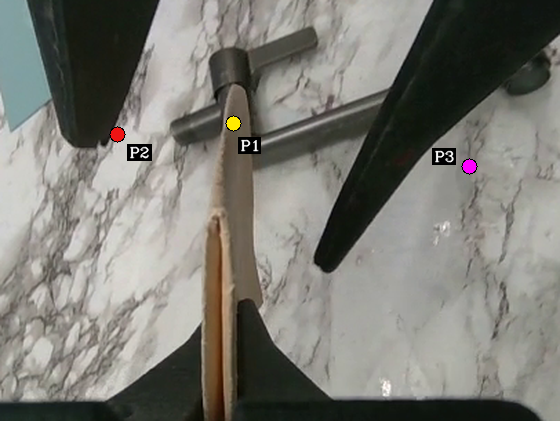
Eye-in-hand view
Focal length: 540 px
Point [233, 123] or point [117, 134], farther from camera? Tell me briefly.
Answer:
Point [117, 134], by depth.
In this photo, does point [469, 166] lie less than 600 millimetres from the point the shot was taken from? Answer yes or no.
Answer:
Yes.
